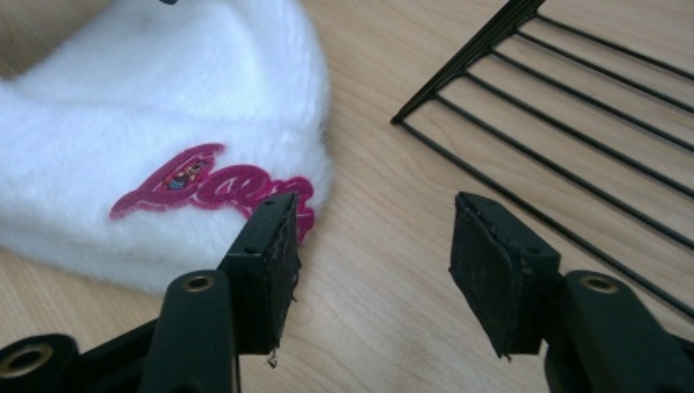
Query: hey which is further back, the spot at pixel (414, 85) or the spot at pixel (354, 223)
Result: The spot at pixel (414, 85) is farther.
Query: Order the spot at pixel (97, 302) and the spot at pixel (429, 59) by distance to the camera: which is closest?
Result: The spot at pixel (97, 302), I think.
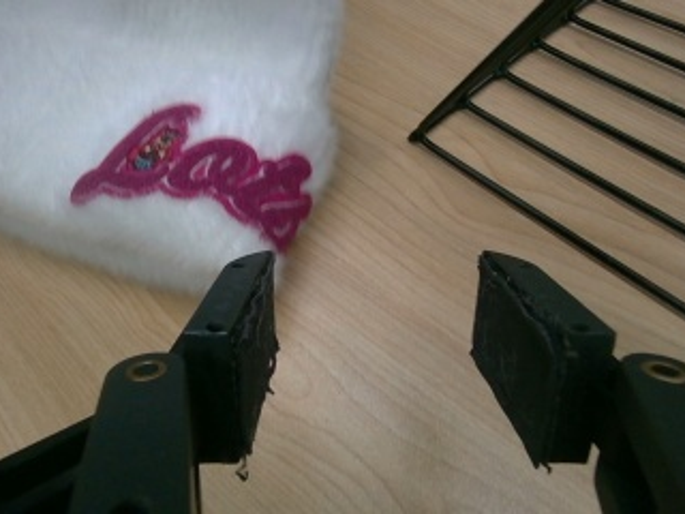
Query: hey which is further back, the spot at pixel (84, 240) or the spot at pixel (602, 155)
Result: The spot at pixel (602, 155) is farther.
Query: Order the spot at pixel (643, 300) and the spot at pixel (73, 433) by distance to the camera: which is closest?
Result: The spot at pixel (73, 433), I think.
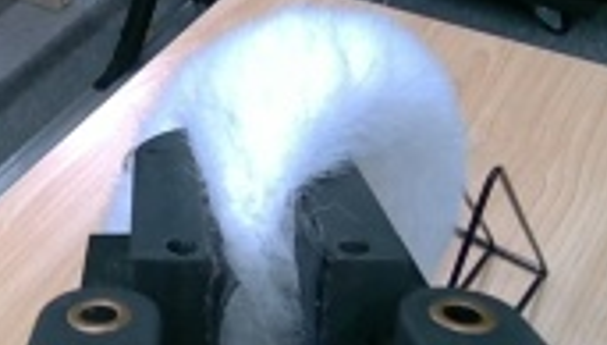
Query: hey which is further back, the spot at pixel (505, 5) or the spot at pixel (583, 90)
Result: The spot at pixel (505, 5) is farther.
Query: Order the spot at pixel (94, 151) and the spot at pixel (303, 321) by distance to the camera: which is closest?
Result: The spot at pixel (303, 321), I think.
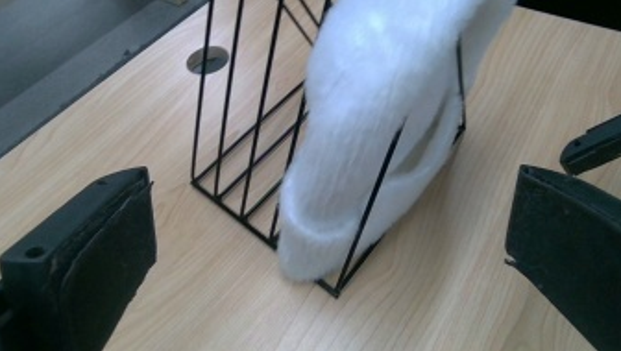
Query: hey which is further back, the spot at pixel (267, 163) or the spot at pixel (21, 21)
Result: The spot at pixel (21, 21) is farther.
Query: Order the spot at pixel (377, 139) and the spot at pixel (167, 194) by distance to the camera: which is closest?
Result: The spot at pixel (377, 139), I think.
